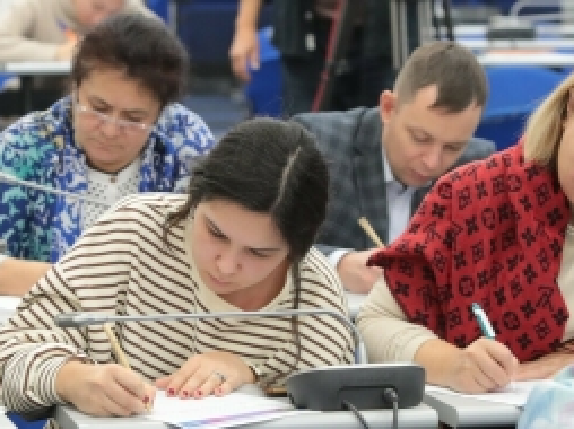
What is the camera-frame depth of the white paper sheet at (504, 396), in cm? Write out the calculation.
Edge pixels: (425, 386), (545, 381)
Actual span across the line of sight ≈ 19.1 cm
Span in pixels = √((545 - 425)² + (386 - 381)²) = 120 px
Focal length ≈ 1600 px
Depth = focal length × actual span / span in pixels = 1600 × 19.1 / 120 = 254.7 cm
